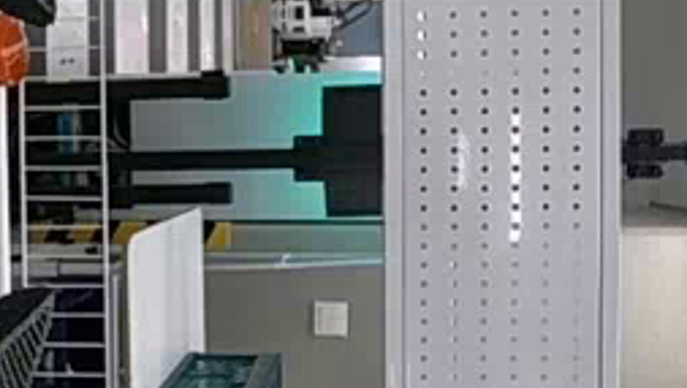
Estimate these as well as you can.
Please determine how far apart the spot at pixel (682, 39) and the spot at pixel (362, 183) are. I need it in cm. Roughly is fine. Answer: 186cm
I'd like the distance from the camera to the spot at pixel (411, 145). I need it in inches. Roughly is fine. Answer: 20in
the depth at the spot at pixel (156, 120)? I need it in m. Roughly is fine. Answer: 2.21m
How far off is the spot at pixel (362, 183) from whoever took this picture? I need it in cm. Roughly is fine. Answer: 146cm
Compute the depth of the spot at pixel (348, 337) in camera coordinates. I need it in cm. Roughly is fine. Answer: 218cm
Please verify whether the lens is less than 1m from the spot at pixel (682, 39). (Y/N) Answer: N
